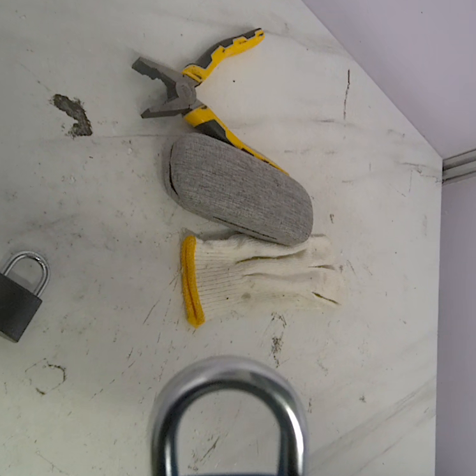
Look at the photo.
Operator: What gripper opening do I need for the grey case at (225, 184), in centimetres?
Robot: about 6.1 centimetres
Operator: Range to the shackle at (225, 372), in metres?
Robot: about 0.082 metres
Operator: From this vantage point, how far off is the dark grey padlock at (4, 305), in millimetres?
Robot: about 252 millimetres
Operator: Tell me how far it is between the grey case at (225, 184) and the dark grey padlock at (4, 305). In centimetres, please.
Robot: about 18.0 centimetres
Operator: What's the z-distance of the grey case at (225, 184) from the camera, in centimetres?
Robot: about 34.5 centimetres
